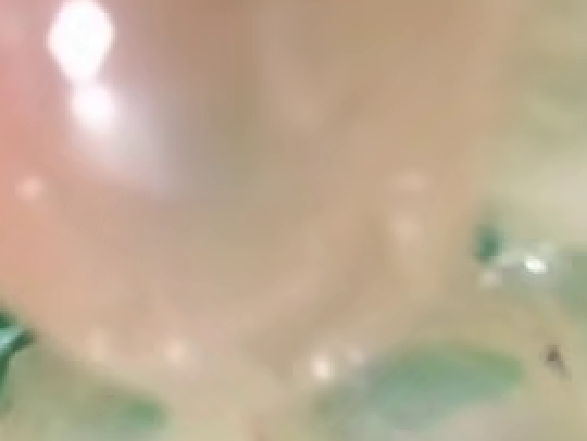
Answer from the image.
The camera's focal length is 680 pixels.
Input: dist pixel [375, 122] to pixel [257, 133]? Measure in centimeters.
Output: 0.9 centimeters
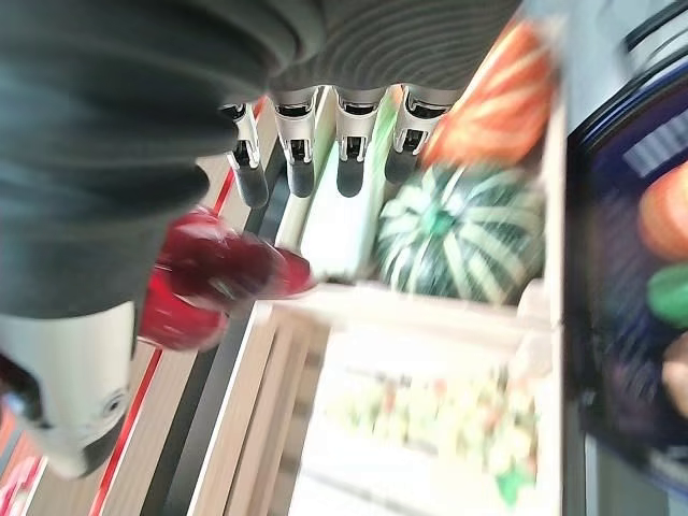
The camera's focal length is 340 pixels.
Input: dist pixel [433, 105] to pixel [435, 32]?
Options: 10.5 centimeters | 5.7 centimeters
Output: 5.7 centimeters
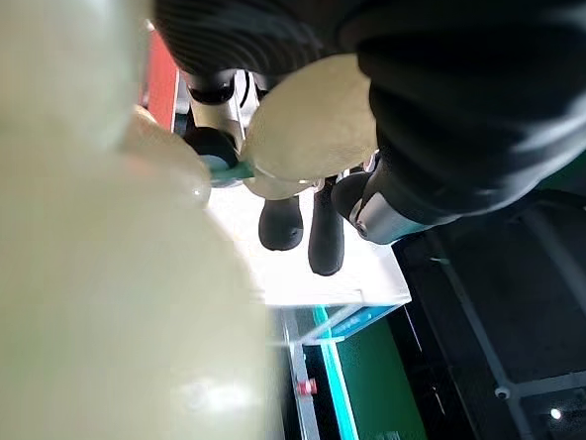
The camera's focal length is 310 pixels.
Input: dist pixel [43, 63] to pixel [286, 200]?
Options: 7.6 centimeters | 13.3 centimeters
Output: 7.6 centimeters
